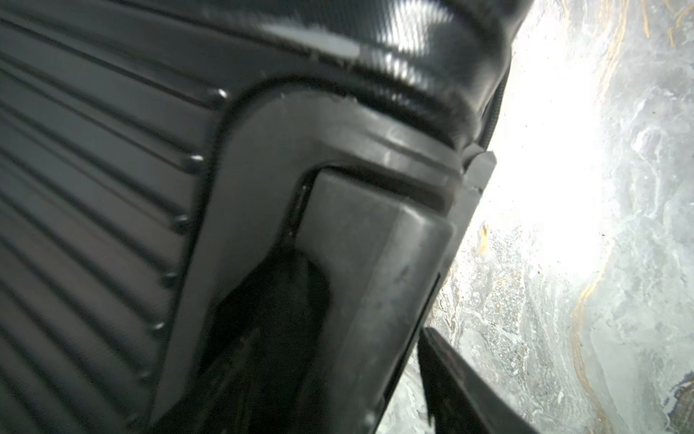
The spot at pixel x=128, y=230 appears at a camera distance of 3.6 inches.
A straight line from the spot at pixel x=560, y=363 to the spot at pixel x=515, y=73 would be 10.2 inches long.
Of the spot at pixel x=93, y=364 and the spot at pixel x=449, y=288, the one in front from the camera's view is the spot at pixel x=93, y=364.
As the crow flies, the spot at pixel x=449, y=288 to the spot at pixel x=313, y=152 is 9.6 inches.
